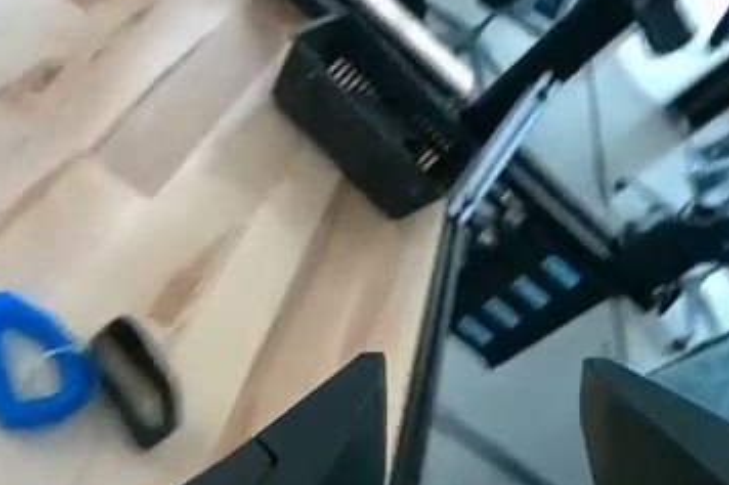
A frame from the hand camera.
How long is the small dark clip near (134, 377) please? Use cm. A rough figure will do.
I'd say 5 cm.

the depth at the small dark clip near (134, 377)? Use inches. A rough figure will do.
11 in or so.

